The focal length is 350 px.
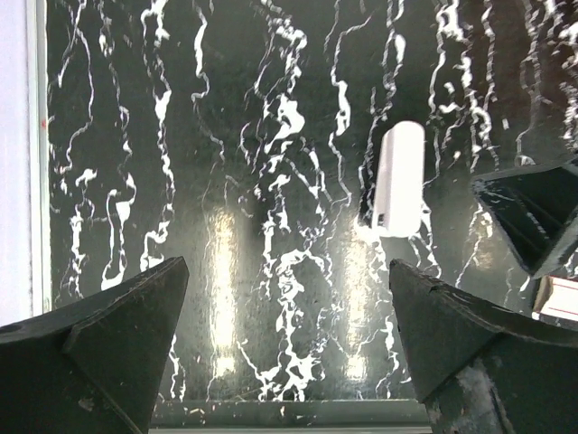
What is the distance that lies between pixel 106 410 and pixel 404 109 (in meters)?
0.348

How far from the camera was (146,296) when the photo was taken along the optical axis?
0.356 feet

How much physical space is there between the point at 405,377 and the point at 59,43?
48.2cm

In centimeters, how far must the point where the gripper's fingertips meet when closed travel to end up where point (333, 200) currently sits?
21.4

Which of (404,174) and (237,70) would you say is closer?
(404,174)

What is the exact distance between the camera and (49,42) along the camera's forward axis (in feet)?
1.102

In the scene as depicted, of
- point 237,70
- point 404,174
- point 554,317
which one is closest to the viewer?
point 404,174

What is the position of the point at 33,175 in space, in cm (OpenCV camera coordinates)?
(-25.2, -4.4, 34.2)

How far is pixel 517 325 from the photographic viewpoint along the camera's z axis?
0.256 feet

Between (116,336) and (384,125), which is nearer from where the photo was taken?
(116,336)

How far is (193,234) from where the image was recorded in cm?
35.1

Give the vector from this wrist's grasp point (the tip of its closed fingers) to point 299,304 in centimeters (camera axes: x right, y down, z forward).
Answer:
(1.1, 6.6, 21.0)

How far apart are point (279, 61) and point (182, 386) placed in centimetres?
34.2

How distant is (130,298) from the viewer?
0.098 metres

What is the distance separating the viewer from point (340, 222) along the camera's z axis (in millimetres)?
356

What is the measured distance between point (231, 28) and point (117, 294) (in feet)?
1.049

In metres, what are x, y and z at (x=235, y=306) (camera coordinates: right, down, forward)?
(-0.056, 0.088, 0.357)

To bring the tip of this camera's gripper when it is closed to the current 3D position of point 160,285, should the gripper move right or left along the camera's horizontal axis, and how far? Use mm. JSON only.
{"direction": "left", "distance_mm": 42}

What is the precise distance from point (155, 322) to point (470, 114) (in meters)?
0.359

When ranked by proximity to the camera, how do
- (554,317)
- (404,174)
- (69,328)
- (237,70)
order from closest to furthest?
1. (69,328)
2. (404,174)
3. (237,70)
4. (554,317)

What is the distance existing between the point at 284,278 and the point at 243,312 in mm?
54

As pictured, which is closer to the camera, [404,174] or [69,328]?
[69,328]

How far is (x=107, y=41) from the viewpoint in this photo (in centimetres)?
33.8

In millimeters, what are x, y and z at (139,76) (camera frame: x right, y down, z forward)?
(-147, -140, 341)

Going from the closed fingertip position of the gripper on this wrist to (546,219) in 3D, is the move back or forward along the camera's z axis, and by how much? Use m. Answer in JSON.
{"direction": "forward", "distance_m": 0.042}

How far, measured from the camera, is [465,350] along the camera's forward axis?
0.278 feet

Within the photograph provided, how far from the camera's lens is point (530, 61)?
0.354 m
